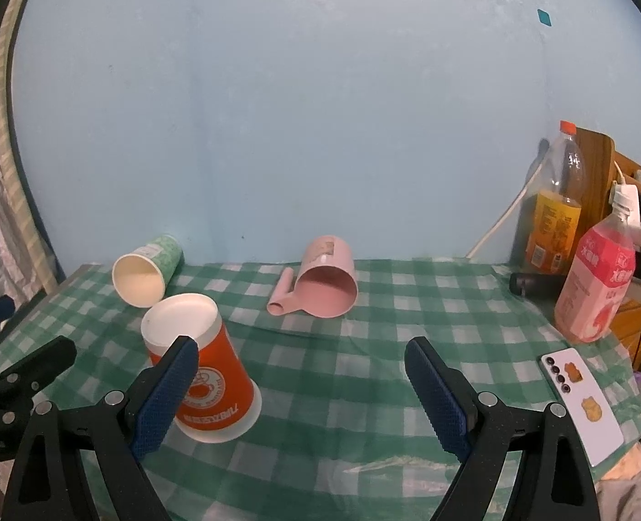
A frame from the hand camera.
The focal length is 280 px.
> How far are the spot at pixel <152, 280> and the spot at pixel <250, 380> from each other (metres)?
About 0.263 m
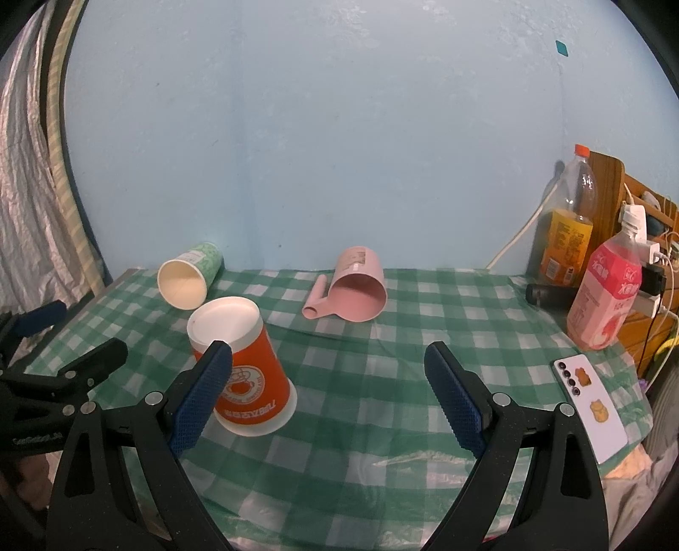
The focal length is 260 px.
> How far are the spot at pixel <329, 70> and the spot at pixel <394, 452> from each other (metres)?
About 0.465 m
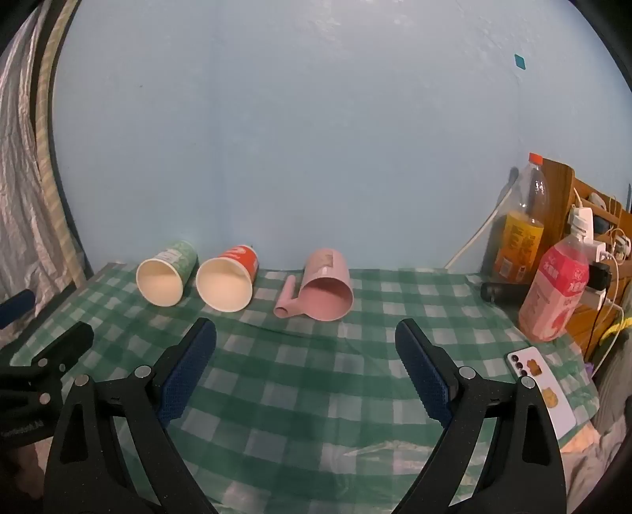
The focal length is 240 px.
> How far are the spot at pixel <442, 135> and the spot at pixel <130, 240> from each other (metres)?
About 0.668 m
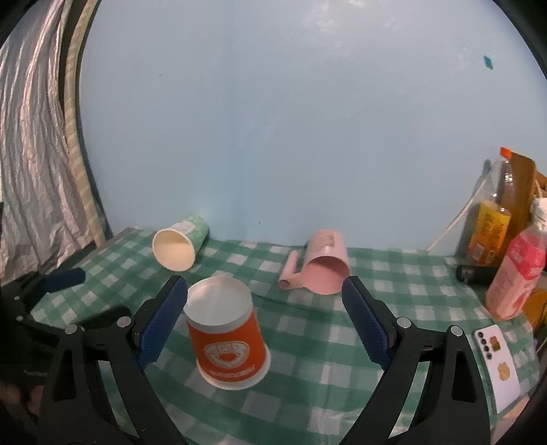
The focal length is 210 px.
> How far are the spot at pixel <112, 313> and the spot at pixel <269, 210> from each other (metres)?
About 0.343 m
